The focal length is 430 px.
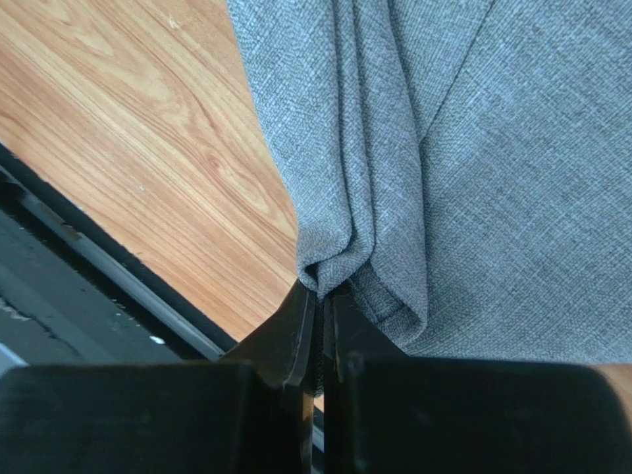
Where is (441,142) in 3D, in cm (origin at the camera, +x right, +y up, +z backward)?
(3.6, 2.7, -12.0)

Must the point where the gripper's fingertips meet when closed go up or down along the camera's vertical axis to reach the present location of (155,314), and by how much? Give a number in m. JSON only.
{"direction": "down", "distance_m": 0.025}

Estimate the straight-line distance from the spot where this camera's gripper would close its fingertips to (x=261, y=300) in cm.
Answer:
4.7

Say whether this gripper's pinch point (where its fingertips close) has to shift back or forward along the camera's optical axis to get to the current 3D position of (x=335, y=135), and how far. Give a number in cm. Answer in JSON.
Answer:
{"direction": "back", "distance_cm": 3.1}

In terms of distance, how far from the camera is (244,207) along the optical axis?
6.53 inches

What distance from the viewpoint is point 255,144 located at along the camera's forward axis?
0.494 feet

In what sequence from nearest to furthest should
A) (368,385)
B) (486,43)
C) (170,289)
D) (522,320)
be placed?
(368,385) → (486,43) → (522,320) → (170,289)

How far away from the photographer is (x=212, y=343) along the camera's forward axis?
22.0 centimetres

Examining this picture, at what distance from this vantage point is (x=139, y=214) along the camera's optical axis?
0.620 feet

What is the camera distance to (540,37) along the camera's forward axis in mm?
102

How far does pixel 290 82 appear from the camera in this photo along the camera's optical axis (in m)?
0.117

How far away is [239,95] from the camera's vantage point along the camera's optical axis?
0.471 feet

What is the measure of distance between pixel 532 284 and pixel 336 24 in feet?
0.307

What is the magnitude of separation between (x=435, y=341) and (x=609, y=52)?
9.3cm

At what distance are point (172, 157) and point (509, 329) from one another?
5.35 inches

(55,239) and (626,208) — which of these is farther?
(55,239)

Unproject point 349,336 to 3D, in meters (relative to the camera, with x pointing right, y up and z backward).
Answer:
(0.007, -0.021, -0.090)

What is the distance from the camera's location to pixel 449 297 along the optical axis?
135mm

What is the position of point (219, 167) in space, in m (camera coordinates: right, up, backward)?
(-0.037, 0.026, -0.161)

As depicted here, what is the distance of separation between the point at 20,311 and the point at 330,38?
0.256m

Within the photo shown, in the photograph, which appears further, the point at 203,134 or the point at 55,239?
the point at 55,239

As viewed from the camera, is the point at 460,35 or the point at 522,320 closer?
the point at 460,35

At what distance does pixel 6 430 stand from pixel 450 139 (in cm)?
11.5

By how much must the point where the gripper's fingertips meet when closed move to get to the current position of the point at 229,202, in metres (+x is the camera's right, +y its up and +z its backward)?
(-0.035, 0.030, -0.018)

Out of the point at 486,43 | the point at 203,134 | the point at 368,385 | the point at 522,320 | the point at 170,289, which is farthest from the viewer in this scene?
the point at 170,289

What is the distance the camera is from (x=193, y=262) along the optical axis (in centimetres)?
19.1

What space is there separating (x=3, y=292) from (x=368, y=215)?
9.75 inches
